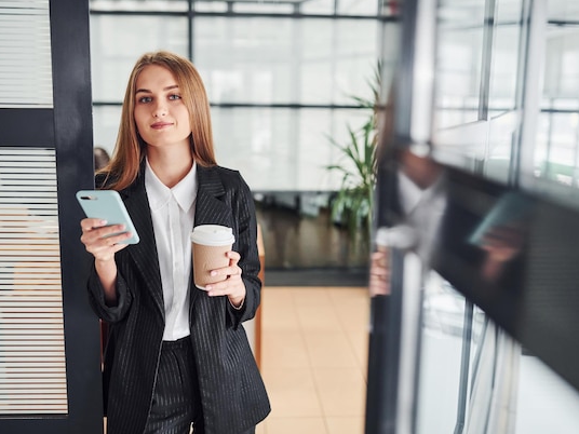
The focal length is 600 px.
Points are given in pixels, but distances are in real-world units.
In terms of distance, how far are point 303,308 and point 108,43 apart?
2.77 m

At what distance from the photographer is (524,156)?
468mm

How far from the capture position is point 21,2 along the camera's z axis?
4.58 ft

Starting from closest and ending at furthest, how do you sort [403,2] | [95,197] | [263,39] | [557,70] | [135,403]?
[557,70], [403,2], [95,197], [135,403], [263,39]

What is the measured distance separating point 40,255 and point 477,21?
3.90 ft

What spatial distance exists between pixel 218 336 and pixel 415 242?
3.51 feet

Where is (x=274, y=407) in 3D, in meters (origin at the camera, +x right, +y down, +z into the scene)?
(-0.08, 1.03, 3.21)

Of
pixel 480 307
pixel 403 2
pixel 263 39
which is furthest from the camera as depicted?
pixel 263 39

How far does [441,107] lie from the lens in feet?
2.25

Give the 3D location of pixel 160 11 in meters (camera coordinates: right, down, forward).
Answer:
(-1.10, -1.75, 5.06)

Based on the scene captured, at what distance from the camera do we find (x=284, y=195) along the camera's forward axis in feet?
17.6

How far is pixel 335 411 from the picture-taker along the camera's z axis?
10.4 ft

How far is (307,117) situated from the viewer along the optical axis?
17.4 ft

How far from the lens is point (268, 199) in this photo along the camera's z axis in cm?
535

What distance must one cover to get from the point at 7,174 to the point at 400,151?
119 centimetres

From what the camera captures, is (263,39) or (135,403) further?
(263,39)

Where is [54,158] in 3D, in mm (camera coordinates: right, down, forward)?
(-579, -145, 1459)

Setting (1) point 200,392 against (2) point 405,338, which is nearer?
(2) point 405,338

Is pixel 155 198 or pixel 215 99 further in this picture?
pixel 215 99

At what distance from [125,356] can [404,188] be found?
1153 millimetres

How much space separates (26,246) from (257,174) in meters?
3.86

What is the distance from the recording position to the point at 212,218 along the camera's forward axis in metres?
1.53

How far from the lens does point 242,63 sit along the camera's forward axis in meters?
5.19
